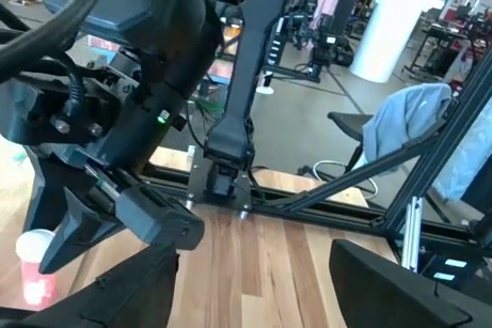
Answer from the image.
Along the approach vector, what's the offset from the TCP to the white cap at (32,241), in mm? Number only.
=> 162
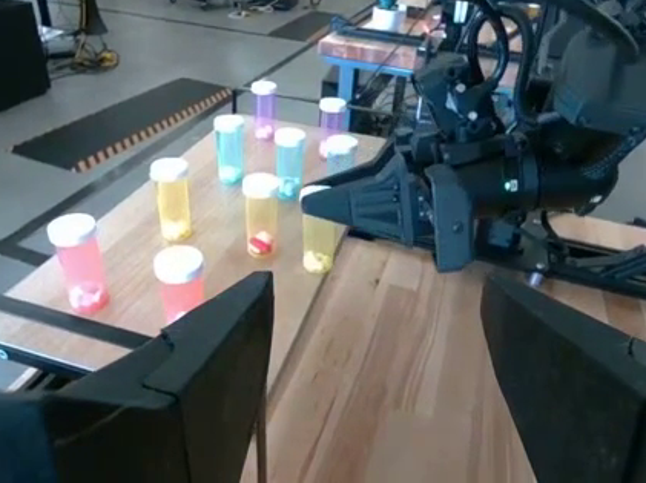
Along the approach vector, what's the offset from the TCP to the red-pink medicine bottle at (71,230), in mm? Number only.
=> 177
